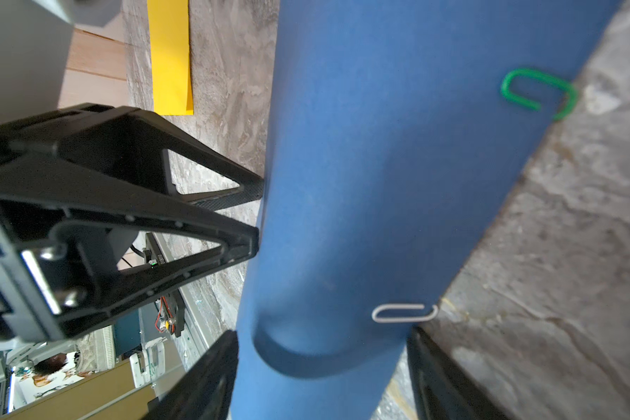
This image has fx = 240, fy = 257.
If you swept your eyes up from the bottom edge of the picture, which of the green paperclip at [538, 91] or the silver paperclip at [405, 314] would you come to first? Answer: the silver paperclip
If the image is turned a quarter turn clockwise, does the silver paperclip at [405, 314] end up higher or lower than the green paperclip at [538, 91]? Answer: higher
Picture this frame reflected across its horizontal center line. On which side of the silver paperclip at [405, 314], right or left, does the green paperclip at [538, 91] land? Answer: right
